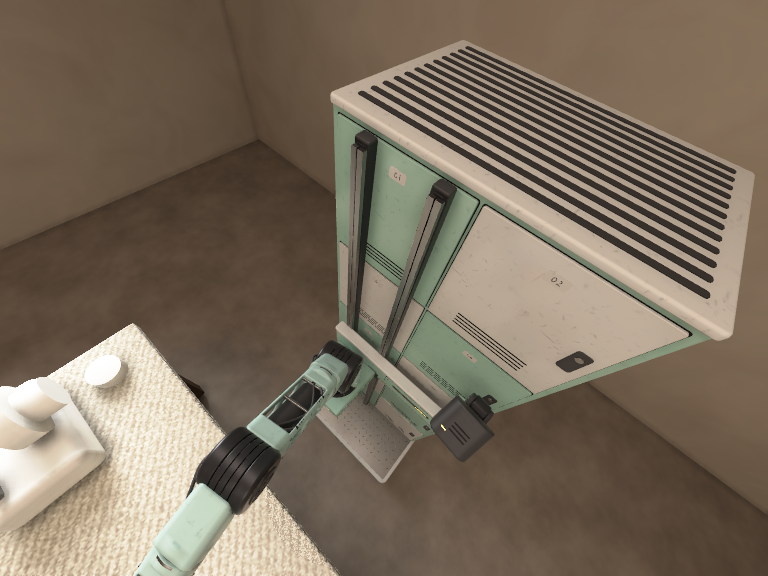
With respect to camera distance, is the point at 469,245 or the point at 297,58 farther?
the point at 297,58

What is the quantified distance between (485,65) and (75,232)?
10.017 feet

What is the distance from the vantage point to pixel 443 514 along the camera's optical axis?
158.0cm

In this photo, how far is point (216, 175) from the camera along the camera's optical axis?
2.716 meters

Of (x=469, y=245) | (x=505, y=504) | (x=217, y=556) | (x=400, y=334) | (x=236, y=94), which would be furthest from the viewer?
(x=236, y=94)

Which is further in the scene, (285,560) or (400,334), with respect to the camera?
(285,560)

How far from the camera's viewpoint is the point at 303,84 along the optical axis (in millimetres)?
2143

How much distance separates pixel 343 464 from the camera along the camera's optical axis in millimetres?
1644

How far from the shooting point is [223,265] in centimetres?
222.3

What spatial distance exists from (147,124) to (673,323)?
10.514 feet

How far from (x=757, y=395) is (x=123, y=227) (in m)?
4.096

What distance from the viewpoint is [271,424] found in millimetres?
550

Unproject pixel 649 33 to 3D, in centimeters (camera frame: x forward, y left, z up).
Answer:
(95.0, -87.2, 83.6)

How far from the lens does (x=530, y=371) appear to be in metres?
0.515

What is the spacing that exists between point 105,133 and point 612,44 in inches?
120.26

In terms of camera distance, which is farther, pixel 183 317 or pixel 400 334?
pixel 183 317

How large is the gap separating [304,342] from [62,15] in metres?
2.354

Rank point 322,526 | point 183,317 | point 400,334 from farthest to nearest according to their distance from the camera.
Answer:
1. point 183,317
2. point 322,526
3. point 400,334

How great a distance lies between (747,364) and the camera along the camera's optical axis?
1348mm

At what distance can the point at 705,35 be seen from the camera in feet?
2.896

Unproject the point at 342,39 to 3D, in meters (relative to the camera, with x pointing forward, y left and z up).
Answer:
(1.704, 0.244, 1.463)

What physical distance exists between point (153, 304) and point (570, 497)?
2920mm

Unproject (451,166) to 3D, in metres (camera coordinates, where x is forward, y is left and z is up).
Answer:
(0.369, -0.086, 0.155)
